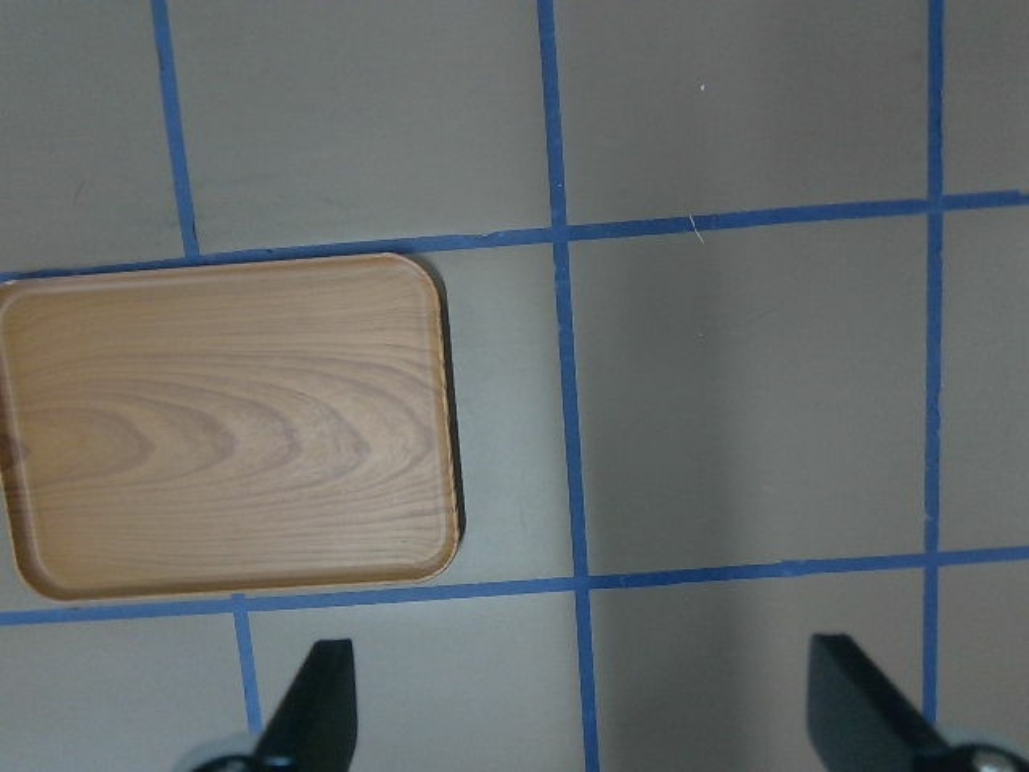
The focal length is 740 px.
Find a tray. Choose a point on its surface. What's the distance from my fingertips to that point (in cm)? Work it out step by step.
Where the fingertips would meet: at (576, 655), depth ≈ 16.0 cm
Tray: at (225, 425), depth ≈ 49.9 cm
Ahead = object depth - fingertip depth = 49.9 - 16.0 = 33.9 cm
Right of the fingertips ≈ -21.0 cm
Down from the fingertips ≈ -3.1 cm
Straight-line distance = sqrt(ahead^2 + right^2 + down^2) = sqrt(33.9^2 + (-21.0)^2 + (-3.1)^2) = 40.0 cm
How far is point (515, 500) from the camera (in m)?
0.506
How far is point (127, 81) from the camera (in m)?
0.469
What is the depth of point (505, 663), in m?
0.524
